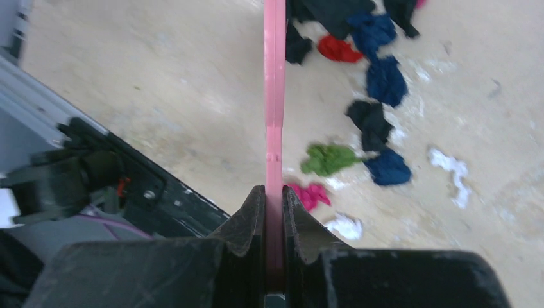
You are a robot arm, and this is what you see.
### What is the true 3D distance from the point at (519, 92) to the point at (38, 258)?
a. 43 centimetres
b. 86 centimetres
b.

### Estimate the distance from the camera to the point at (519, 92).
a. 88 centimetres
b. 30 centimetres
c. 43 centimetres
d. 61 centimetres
b.

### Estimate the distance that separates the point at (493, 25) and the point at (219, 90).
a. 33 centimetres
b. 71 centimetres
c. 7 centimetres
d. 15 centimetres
a.

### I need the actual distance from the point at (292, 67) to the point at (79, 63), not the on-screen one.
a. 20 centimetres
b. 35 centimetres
b.

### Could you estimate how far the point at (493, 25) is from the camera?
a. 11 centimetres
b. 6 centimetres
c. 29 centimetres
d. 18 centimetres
c.

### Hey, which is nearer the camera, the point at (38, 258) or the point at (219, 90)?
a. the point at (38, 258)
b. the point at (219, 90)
b.

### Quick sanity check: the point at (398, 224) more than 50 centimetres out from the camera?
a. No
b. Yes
a.

